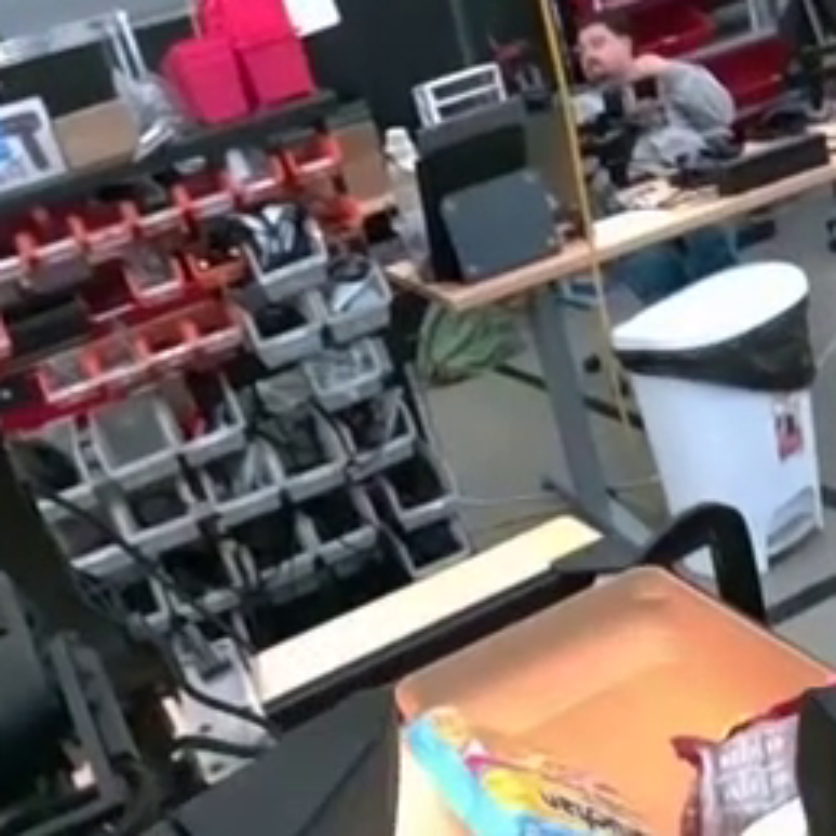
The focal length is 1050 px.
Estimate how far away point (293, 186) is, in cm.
212.8
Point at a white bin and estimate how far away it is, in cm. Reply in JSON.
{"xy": [701, 348], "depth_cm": 211.5}
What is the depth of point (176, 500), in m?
2.190
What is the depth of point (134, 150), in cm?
203.6
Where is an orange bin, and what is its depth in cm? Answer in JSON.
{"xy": [636, 669], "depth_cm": 67.6}
